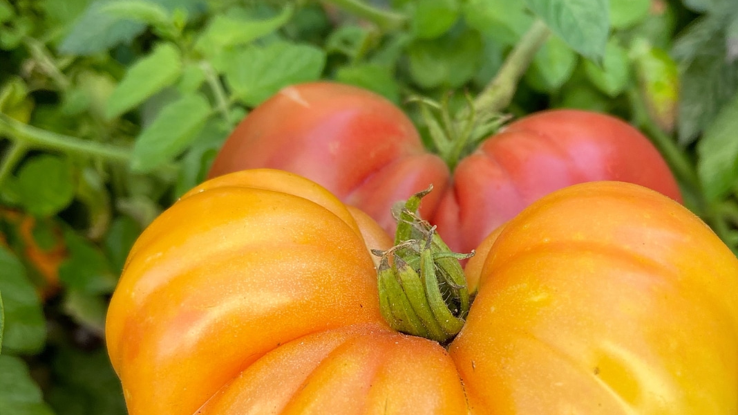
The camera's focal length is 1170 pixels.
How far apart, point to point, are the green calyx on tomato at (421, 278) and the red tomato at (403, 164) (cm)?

6.7

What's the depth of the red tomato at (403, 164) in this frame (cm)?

28.8

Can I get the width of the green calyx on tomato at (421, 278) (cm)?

1.7

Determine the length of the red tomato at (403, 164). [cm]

11.0

